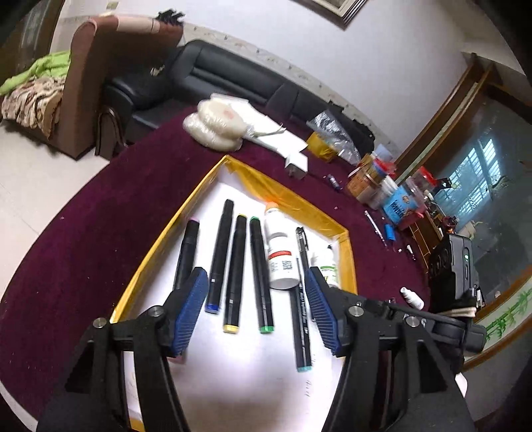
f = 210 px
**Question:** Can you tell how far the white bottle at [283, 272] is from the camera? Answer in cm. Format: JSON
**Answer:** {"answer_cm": 20.6}

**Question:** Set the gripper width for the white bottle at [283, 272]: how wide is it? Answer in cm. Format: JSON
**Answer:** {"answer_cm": 2.7}

